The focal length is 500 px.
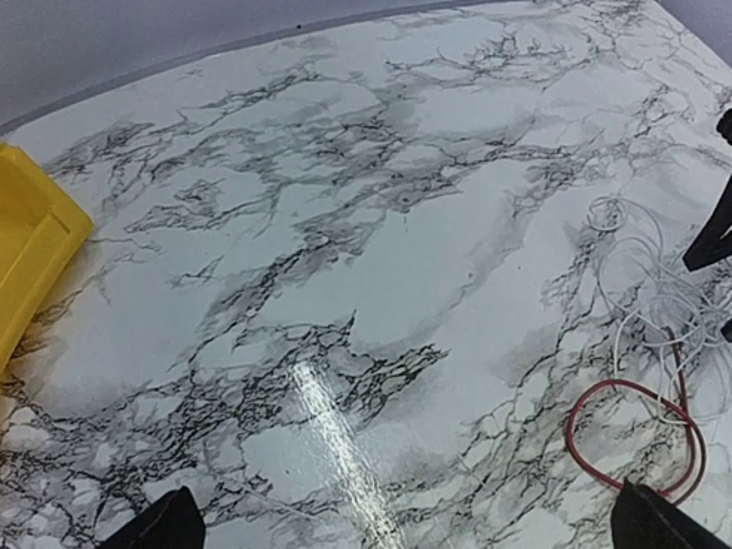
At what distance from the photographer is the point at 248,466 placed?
0.243m

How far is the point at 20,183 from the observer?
0.834 ft

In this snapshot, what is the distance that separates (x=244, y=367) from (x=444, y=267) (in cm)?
13.5

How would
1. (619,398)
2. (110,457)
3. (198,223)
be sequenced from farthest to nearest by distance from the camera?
(198,223)
(619,398)
(110,457)

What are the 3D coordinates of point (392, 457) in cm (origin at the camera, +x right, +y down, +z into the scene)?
(1.3, 9.6, 25.0)

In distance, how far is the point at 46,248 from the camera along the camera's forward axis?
0.839 feet

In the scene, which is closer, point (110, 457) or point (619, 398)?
point (110, 457)

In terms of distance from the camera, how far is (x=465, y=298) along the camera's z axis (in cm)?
30.0

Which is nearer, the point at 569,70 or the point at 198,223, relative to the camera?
the point at 198,223

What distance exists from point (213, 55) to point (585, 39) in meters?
0.385

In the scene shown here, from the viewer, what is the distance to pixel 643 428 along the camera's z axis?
26.2cm

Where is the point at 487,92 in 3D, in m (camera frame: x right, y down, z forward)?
(0.103, -0.156, 0.400)

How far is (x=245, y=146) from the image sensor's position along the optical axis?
0.351 m

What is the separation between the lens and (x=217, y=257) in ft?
0.997

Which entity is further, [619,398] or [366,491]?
[619,398]

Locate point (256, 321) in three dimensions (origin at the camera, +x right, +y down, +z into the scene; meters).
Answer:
(-0.064, 0.027, 0.285)

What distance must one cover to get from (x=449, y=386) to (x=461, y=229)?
108 mm

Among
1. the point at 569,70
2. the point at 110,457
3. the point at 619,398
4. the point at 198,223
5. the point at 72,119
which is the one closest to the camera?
the point at 110,457

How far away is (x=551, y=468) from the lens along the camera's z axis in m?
0.250

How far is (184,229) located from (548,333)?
24.0 centimetres

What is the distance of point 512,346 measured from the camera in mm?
286

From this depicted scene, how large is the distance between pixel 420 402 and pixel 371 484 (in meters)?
0.052

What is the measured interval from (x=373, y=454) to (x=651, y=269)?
234 millimetres
